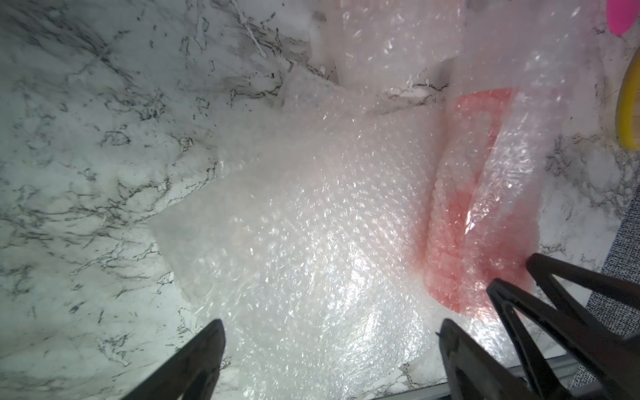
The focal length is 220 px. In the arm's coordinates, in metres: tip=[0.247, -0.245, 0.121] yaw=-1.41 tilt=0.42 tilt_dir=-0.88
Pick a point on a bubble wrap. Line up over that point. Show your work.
Bubble wrap: at (292, 247)
Going straight down, the gripper lands at: (281, 235)
Offset right in the image ≈ 0.008 m
Offset up in the image ≈ -0.011 m
Image right, in the arm's axes = (cos(yaw), sin(yaw)) = (cos(-1.41), sin(-1.41)) = (0.160, -0.987)
Image up, in the arm's axes = (-sin(yaw), cos(yaw)) = (0.987, 0.160)
Move = offset right × image right + offset up × image up = 0.008 × (0.160, -0.987) + (-0.011) × (0.987, 0.160) = (-0.010, -0.010) m
Target = tip + move = (0.247, -0.245) + (-0.010, -0.010) = (0.237, -0.255) m
Distance to move = √((-0.010)² + (-0.010)²) = 0.014 m
Lined up already (within 0.02 m)? 0.014 < 0.02, so yes
